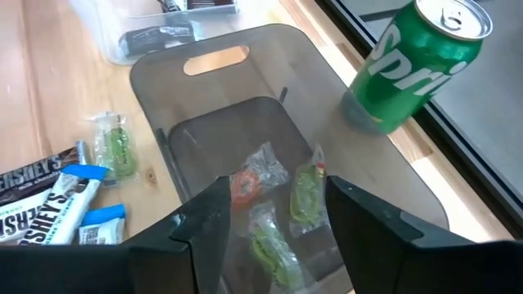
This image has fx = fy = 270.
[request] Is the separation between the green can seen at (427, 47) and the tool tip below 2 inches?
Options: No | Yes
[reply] No
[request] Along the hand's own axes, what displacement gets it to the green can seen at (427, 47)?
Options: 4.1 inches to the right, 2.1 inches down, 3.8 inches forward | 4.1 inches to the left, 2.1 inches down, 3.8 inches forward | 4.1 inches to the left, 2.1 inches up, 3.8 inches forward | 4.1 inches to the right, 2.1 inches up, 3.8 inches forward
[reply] 4.1 inches to the right, 2.1 inches up, 3.8 inches forward
